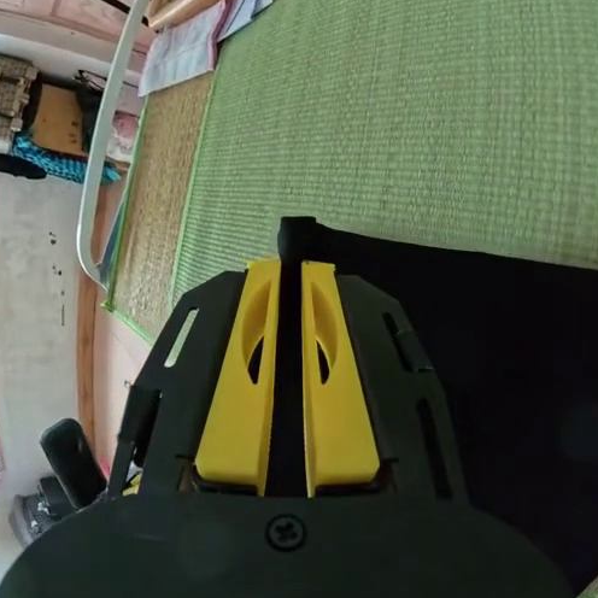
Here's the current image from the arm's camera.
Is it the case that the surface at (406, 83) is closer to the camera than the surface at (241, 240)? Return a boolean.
true
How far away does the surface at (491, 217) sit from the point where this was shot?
32.3 centimeters
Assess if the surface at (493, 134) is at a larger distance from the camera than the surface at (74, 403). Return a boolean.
false
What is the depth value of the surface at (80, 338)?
364.7 centimeters
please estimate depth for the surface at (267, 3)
54.2 centimeters
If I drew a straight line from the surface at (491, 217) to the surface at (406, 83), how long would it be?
20.9 centimeters
